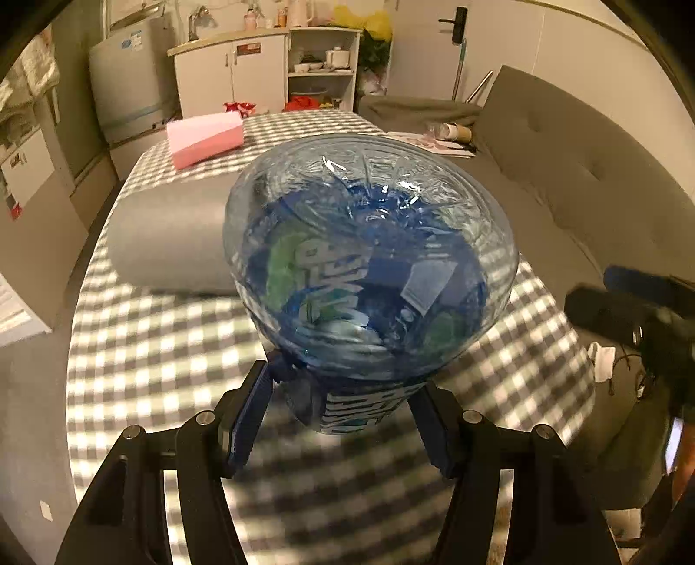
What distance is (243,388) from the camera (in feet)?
0.29

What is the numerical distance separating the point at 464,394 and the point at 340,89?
7.053ft

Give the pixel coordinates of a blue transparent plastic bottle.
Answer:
(369,261)

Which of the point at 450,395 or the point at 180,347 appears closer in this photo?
the point at 450,395

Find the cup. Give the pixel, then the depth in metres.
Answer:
[170,235], 0.114 metres

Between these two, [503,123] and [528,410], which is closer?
[528,410]

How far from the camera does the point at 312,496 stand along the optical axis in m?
0.10

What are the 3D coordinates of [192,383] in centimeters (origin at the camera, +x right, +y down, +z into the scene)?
(-7.9, 4.7, 12.6)

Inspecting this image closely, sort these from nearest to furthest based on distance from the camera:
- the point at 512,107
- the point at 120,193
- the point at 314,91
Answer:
the point at 120,193 < the point at 512,107 < the point at 314,91

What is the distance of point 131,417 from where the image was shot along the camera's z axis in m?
0.11

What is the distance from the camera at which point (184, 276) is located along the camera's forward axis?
12.9 cm

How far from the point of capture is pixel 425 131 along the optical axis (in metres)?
0.89

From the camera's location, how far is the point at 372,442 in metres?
0.12

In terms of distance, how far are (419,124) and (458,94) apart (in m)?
0.49

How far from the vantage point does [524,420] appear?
0.12 meters

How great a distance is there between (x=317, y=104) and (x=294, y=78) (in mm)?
319

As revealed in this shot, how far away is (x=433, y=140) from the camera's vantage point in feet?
2.82

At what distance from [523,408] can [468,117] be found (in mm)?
1202

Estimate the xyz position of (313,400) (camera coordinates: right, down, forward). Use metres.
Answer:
(-0.007, 0.031, 0.076)
